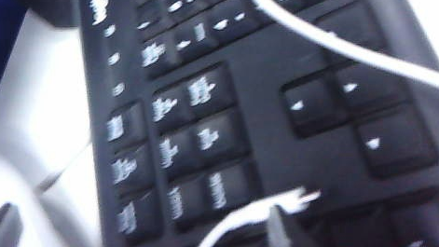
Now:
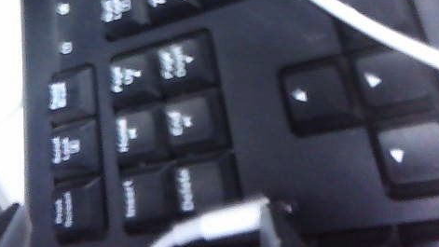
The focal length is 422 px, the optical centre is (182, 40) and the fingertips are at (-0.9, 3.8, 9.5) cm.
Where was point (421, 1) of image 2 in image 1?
[384, 21]
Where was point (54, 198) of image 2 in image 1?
[119, 210]
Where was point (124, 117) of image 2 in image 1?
[167, 138]
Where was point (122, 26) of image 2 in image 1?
[159, 67]
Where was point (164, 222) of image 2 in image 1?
[204, 220]
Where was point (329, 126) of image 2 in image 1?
[322, 127]
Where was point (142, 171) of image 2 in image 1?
[184, 180]
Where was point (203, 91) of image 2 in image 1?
[225, 111]
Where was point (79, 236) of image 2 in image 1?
[142, 238]
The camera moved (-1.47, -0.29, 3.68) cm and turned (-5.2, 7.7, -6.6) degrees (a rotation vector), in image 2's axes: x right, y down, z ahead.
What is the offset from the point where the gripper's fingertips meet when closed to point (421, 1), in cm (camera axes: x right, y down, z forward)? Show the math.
Match in image 1: (384, 21)
Lens distortion: small
Without the rotation = (384, 21) rotated by (5.2, -7.7, 6.6) degrees = (322, 4)
Parallax in x = 322 - 421 = -99 px
Pixels from centre = 322 - 182 = 140 px
Depth = (focal length × move right - pixels from centre × move ahead) / parallax = (422 × (-1.47) - 140 × 3.68) / (-99) = (-620.34 - 515.2) / (-99) = -1135.54 / (-99) = 11.5 cm
Right of the camera = (x - centre x) × depth / focal length = (421 - 182) × 11.5 / 422 = 6.5 cm
Down from the camera = (y - centre y) × depth / focal length = (1 - 40) × 11.5 / 422 = -1.1 cm
From the fingertips = (right, down, depth) - fingertips = (6.5, -1.1, 11.5) - (-0.9, 3.8, 9.5) = (7.4, -4.9, 2.0) cm
Would closing now pinch that exact spot? no
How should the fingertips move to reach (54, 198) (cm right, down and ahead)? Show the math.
Match in image 1: (119, 210)
Lens distortion: small
Without the rotation = (119, 210) rotated by (5.2, -7.7, 6.6) degrees = (45, 160)
Parallax in y = 160 - 198 = -38 px
Pixels from centre = 160 - 40 = 120 px
Depth = (focal length × move down - pixels from centre × move ahead) / parallax = (422 × (-0.29) - 120 × 3.68) / (-38) = (-122.38 - 441.6) / (-38) = -563.98 / (-38) = 14.8 cm
Right of the camera = (x - centre x) × depth / focal length = (54 - 182) × 14.8 / 422 = -4.5 cm
Down from the camera = (y - centre y) × depth / focal length = (198 - 40) × 14.8 / 422 = 5.5 cm
From the fingertips = (right, down, depth) - fingertips = (-4.5, 5.5, 14.8) - (-0.9, 3.8, 9.5) = (-3.6, 1.7, 5.3) cm
Would closing now pinch that exact spot? no
